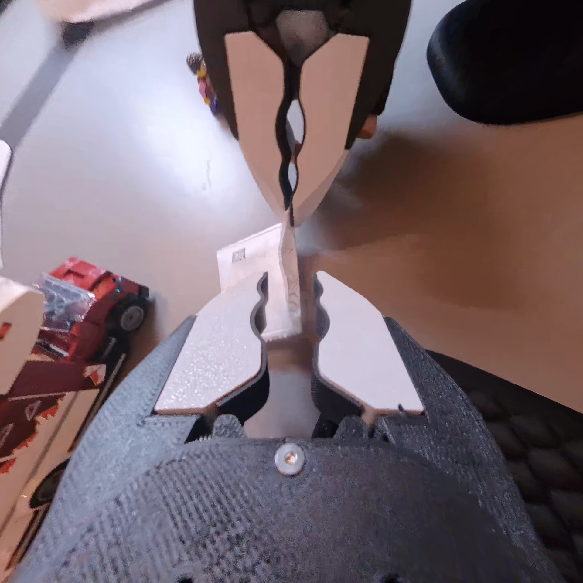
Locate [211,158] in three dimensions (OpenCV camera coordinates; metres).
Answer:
(-0.072, -0.121, 0.222)

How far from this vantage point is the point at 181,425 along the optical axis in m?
0.059

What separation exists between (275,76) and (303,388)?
0.548 feet

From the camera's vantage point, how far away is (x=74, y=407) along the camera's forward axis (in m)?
0.149

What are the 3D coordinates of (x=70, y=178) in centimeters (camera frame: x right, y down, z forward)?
(-21.8, -11.1, 24.2)

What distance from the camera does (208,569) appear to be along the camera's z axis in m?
0.037

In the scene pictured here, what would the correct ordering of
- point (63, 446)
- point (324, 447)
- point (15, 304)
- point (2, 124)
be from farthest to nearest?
point (2, 124), point (63, 446), point (15, 304), point (324, 447)

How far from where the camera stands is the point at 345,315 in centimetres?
9.5

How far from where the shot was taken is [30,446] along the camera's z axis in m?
0.132

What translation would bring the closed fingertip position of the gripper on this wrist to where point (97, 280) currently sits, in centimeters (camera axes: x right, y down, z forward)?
(-12.3, 0.2, 1.1)

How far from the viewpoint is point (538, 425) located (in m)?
0.115

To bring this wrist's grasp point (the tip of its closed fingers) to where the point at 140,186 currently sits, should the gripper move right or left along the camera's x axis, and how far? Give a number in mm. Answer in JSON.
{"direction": "left", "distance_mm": 138}

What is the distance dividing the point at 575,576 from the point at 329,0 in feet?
0.820

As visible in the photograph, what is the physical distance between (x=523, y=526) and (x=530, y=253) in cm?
17.0

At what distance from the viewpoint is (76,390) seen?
0.147 m

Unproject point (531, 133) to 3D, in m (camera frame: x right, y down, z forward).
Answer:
(0.176, -0.116, 0.180)

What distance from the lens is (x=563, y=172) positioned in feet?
0.549

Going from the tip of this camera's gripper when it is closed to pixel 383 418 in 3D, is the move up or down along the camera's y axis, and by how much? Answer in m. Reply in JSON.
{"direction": "down", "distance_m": 0.041}

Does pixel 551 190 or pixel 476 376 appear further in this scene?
pixel 551 190

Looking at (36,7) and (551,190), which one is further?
(36,7)

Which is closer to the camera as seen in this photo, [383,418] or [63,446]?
[383,418]

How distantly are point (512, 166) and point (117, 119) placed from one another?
1.191 feet

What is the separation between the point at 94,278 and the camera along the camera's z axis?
0.154 meters

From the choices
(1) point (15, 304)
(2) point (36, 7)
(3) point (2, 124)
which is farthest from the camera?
(2) point (36, 7)

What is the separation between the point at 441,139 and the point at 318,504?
24.2 cm

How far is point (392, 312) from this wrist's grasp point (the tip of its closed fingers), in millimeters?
72
